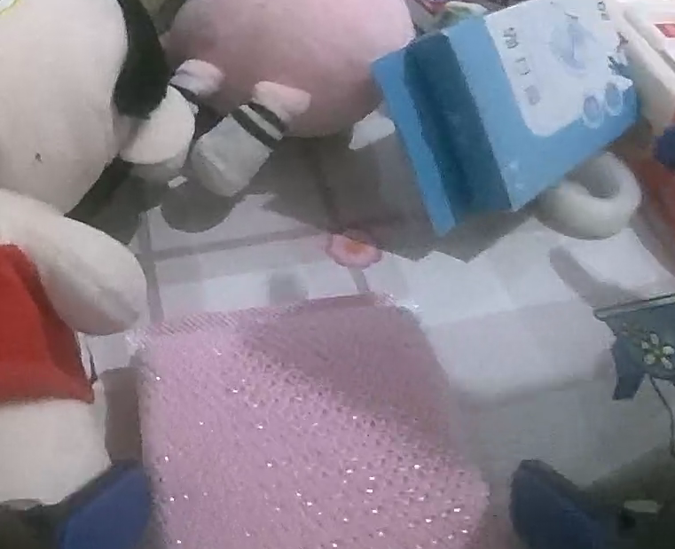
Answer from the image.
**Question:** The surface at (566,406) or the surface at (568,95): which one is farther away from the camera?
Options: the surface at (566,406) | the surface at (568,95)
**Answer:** the surface at (568,95)

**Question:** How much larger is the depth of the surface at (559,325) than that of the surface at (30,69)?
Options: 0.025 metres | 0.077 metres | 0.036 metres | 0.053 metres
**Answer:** 0.077 metres

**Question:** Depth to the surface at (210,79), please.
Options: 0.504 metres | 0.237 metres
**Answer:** 0.237 metres

